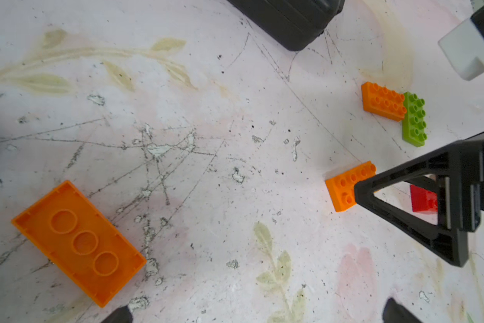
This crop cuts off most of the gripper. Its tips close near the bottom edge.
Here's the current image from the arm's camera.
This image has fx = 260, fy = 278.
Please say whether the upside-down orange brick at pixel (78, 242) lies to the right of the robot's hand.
no

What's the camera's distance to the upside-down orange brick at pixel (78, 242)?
5.7 inches

